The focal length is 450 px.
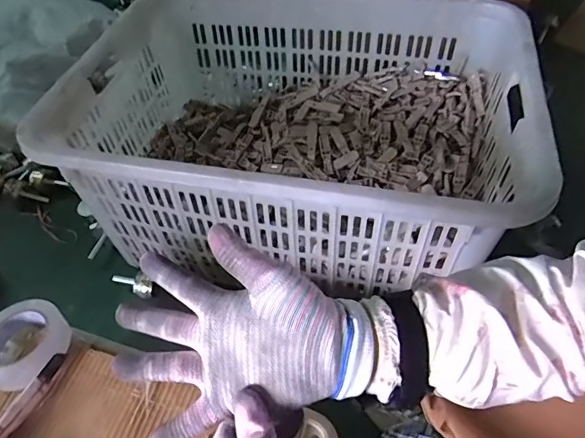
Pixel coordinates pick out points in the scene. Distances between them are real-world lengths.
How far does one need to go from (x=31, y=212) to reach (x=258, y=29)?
73.2 centimetres

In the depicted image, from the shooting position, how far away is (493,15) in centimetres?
87.3

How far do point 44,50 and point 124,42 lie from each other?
55.2 cm

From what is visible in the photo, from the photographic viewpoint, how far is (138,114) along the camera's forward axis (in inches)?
41.92

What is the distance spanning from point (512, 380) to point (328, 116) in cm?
76.0

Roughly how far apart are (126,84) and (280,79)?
1.215 ft

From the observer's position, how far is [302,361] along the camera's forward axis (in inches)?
12.38

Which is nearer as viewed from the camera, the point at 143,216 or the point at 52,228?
the point at 143,216

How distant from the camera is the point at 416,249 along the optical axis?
0.699 metres

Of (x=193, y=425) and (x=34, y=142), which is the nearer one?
(x=193, y=425)

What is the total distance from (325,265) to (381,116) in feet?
1.275

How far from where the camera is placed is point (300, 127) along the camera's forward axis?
1.012 m

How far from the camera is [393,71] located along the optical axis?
3.353ft

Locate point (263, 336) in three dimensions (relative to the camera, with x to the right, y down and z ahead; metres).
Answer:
(-0.021, 0.083, 0.318)

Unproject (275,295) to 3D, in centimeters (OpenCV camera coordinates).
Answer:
(-1.2, 5.2, 31.2)

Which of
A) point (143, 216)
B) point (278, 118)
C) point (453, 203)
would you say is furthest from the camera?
point (278, 118)

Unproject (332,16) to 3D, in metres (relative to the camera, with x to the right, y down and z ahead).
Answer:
(0.083, -0.435, 0.980)

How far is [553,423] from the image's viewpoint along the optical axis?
0.393 m

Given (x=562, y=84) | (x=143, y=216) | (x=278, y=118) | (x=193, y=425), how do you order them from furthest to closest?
(x=562, y=84), (x=278, y=118), (x=143, y=216), (x=193, y=425)

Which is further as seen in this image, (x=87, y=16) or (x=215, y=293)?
(x=87, y=16)

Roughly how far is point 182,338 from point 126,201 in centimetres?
49.9

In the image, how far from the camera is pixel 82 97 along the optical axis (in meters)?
0.854

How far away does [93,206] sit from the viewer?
821 millimetres
